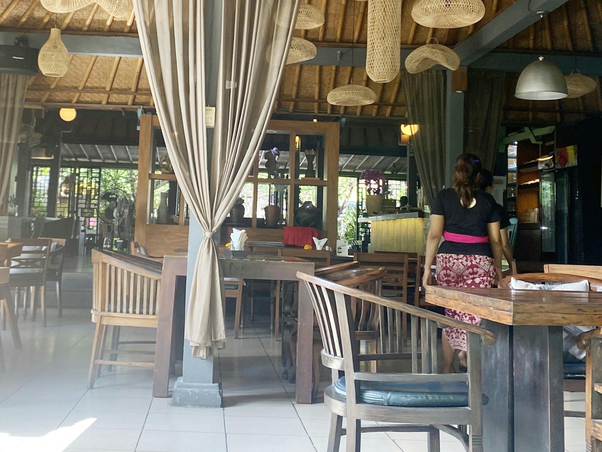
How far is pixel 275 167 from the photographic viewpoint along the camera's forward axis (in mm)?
10565

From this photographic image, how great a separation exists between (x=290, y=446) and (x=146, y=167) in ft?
23.3

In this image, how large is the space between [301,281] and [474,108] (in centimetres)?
615

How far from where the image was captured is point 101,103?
41.3 ft

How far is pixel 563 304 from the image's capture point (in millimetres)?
2771

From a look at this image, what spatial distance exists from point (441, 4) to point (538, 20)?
340 centimetres

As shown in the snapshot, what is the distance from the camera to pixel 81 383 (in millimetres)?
5142

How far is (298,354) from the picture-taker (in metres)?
5.14

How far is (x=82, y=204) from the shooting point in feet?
59.7

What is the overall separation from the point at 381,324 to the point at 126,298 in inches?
98.3

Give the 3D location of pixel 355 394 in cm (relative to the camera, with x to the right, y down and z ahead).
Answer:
(19, 61, 288)

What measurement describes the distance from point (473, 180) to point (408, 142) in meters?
7.65

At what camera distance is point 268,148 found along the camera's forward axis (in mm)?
10756

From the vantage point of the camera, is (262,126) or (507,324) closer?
(507,324)

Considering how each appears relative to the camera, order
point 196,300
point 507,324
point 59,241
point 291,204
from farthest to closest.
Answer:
1. point 291,204
2. point 59,241
3. point 196,300
4. point 507,324

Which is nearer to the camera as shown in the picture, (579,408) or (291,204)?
(579,408)

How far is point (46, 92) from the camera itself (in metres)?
12.2

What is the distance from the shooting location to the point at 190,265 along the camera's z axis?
4.96 meters

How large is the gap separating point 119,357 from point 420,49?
165 inches

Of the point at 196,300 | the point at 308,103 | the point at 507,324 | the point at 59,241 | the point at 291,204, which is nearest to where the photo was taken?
the point at 507,324

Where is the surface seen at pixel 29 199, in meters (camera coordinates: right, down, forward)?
(-5.93, -0.57, 16.10)

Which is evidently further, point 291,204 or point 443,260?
point 291,204

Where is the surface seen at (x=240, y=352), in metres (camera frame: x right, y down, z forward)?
(-0.56, 1.14, 6.95)
